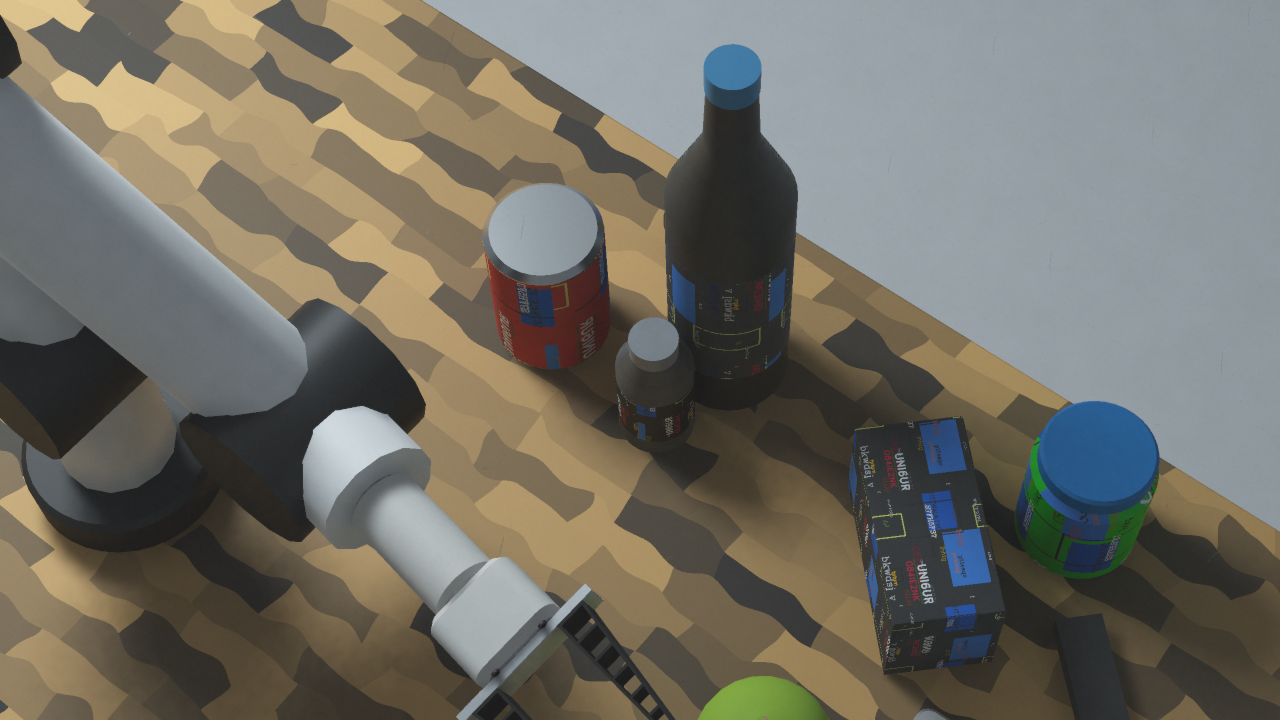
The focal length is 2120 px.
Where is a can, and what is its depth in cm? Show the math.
Location: (548, 275)
Endpoints: (489, 281), (607, 271)
Apparent span = sqrt((607 - 489)**2 + (281 - 271)**2) = 118 px
Actual span ~ 7.2 cm
Depth = focal length * actual span / apparent span = 2120 * 7.2 / 118 = 129.4 cm
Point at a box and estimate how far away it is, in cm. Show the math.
Location: (925, 545)
Endpoints: (903, 423), (949, 666)
Apparent span = sqrt((949 - 903)**2 + (666 - 423)**2) = 247 px
Actual span ~ 14.4 cm
Depth = focal length * actual span / apparent span = 2120 * 14.4 / 247 = 123.6 cm
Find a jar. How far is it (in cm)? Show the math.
Location: (1087, 489)
Endpoints: (1028, 466), (1145, 513)
Apparent span = sqrt((1145 - 1028)**2 + (513 - 466)**2) = 126 px
Actual span ~ 7.0 cm
Depth = focal length * actual span / apparent span = 2120 * 7.0 / 126 = 117.8 cm
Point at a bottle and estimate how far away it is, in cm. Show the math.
Location: (731, 241)
Endpoints: (665, 227), (795, 227)
Apparent span = 795 - 665 = 130 px
Actual span ~ 7.3 cm
Depth = focal length * actual span / apparent span = 2120 * 7.3 / 130 = 119.0 cm
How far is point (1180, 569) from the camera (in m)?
1.276
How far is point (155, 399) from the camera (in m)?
1.254
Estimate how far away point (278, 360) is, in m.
1.132
